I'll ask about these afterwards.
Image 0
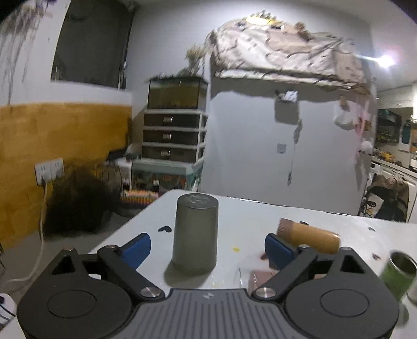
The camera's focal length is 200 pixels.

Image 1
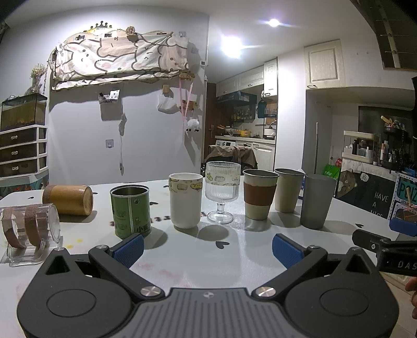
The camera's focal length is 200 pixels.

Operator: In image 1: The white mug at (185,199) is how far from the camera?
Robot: Around 13.3 inches.
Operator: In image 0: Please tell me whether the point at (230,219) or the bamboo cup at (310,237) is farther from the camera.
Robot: The point at (230,219).
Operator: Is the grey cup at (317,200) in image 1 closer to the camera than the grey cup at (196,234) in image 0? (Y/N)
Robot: N.
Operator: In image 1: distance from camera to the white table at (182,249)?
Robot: Around 11.6 inches.
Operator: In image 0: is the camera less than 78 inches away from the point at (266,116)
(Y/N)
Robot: Y.
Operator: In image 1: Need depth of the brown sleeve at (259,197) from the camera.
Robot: Around 15.5 inches.
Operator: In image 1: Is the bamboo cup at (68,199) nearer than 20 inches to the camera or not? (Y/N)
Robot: Y.
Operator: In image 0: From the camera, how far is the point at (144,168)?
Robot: Around 38.1 inches.
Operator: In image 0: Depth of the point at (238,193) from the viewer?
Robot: Around 47.1 inches.
